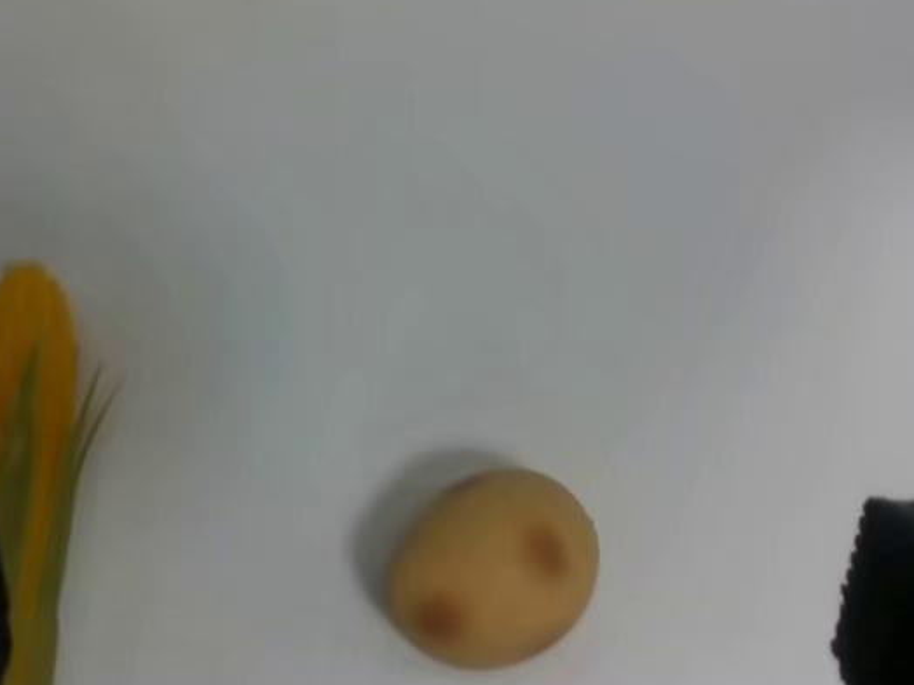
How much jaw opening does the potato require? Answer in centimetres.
6.1 cm
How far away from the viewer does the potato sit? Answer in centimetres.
34.4 cm
